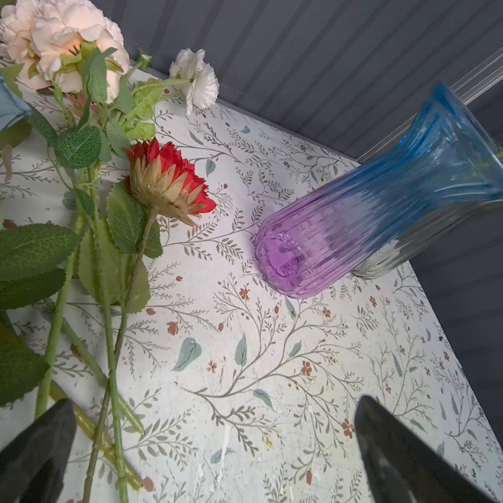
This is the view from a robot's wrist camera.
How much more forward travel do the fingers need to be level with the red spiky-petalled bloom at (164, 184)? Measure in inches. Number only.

7.2

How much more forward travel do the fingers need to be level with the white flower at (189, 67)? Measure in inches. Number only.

14.0

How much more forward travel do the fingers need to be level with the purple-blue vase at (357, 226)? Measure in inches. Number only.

7.0

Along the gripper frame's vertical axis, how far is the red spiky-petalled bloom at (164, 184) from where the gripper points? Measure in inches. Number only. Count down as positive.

-1.1

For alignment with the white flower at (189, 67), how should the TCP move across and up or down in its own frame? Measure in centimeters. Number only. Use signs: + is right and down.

(-2.5, -12.3)

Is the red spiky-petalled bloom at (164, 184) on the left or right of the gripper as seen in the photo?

left

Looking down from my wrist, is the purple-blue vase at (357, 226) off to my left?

no

